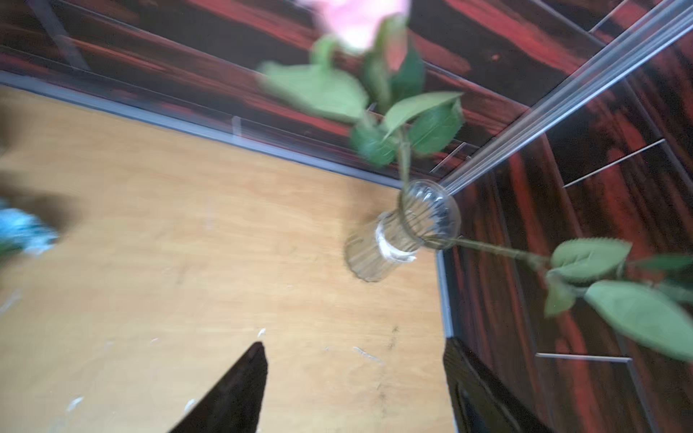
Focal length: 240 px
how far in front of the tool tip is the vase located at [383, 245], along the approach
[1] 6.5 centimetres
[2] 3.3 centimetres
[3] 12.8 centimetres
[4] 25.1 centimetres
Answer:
4
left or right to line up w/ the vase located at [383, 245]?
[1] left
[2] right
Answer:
2
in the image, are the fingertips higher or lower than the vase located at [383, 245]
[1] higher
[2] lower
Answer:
2
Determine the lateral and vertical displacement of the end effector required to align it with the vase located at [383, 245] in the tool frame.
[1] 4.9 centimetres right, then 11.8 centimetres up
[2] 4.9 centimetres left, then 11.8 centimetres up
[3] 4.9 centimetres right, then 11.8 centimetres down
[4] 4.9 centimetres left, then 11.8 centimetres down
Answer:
3
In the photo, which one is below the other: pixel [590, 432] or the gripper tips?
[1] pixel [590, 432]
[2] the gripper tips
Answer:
1
